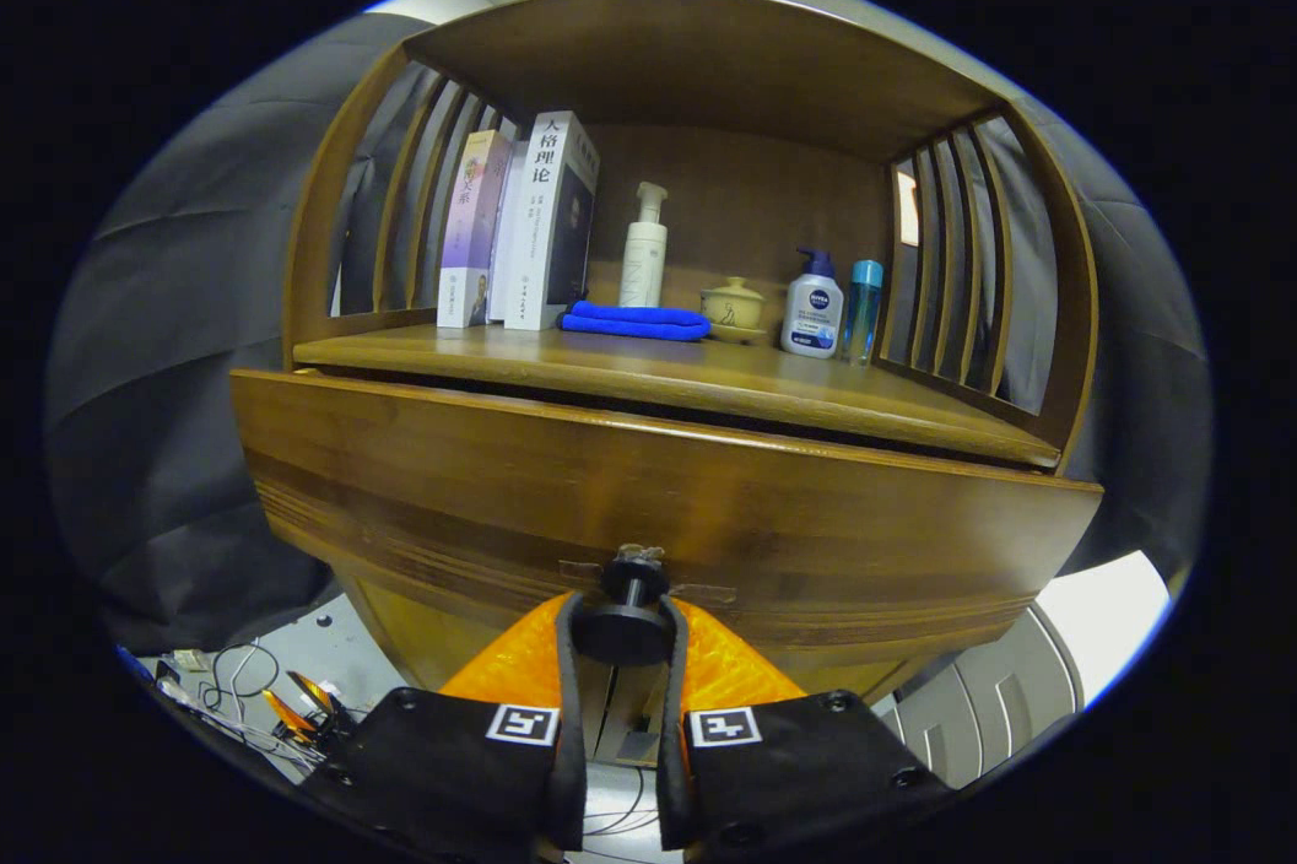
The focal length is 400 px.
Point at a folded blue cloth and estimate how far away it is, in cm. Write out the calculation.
Position in the image: (635, 320)
Edges: (562, 316), (711, 327)
Apparent size = √((711 - 562)² + (327 - 316)²) = 149 px
Actual size ≈ 13.6 cm
Distance = focal length · actual size / apparent size = 400 · 13.6 / 149 = 36.5 cm
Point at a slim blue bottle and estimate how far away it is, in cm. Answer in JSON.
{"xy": [863, 308], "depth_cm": 37.5}
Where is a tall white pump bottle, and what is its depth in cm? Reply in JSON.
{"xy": [644, 250], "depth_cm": 37.1}
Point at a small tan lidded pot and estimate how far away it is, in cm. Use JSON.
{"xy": [734, 308], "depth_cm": 39.3}
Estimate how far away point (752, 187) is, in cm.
41.1
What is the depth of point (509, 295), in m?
0.316
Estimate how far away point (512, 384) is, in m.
0.190
